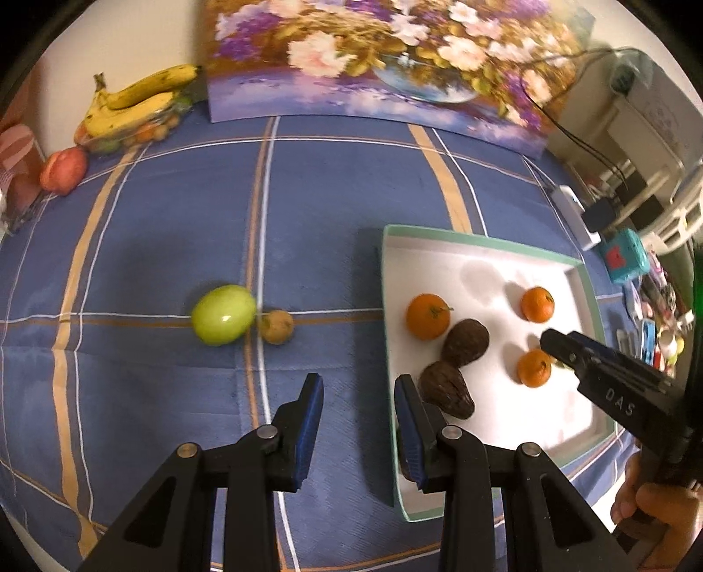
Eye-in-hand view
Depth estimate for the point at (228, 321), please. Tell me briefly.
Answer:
Around 17.0 centimetres.
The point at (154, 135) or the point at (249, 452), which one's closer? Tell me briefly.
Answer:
The point at (249, 452) is the nearer one.
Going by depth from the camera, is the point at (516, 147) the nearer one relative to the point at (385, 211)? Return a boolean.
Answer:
false
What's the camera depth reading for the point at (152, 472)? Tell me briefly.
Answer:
Somewhere near 13.8 centimetres.
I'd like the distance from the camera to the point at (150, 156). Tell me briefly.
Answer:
Around 24.2 centimetres.
